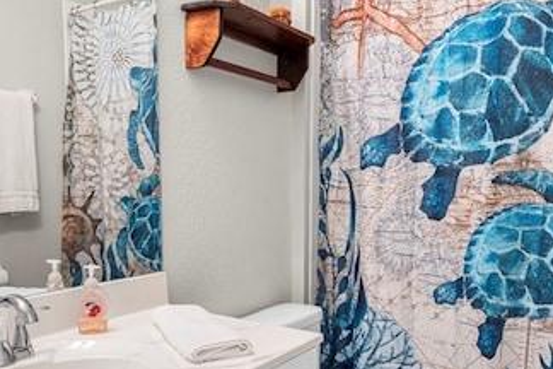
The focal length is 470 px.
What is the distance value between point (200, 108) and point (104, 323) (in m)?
0.65

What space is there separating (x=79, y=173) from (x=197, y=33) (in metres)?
0.51

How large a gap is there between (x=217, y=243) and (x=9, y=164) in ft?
2.17

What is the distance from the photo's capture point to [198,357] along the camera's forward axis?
0.94 meters

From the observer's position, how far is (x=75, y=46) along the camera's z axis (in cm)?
112

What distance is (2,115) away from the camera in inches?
39.8

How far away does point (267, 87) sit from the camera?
1711 millimetres

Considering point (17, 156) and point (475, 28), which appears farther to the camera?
point (475, 28)

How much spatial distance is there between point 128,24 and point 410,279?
1.25 meters

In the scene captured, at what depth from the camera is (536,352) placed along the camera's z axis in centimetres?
151

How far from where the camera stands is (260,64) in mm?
1673

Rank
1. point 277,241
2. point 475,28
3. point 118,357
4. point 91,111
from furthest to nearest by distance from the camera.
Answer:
1. point 277,241
2. point 475,28
3. point 91,111
4. point 118,357

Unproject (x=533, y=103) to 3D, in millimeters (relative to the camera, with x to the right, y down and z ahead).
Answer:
(814, -258, 1457)

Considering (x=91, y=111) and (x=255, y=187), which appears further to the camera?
(x=255, y=187)

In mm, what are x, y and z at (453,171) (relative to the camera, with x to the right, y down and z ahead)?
(606, -46, 1589)

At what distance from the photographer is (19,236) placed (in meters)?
1.05

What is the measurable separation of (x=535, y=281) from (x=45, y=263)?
4.66 feet

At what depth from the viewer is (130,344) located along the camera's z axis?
1.05 meters

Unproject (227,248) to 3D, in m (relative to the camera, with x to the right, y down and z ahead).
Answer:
(-0.16, 0.21, 1.55)

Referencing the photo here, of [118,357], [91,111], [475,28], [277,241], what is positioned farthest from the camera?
[277,241]

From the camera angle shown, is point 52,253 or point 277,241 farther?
point 277,241

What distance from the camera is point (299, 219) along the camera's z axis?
187cm

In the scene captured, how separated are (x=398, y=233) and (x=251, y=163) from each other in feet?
1.94
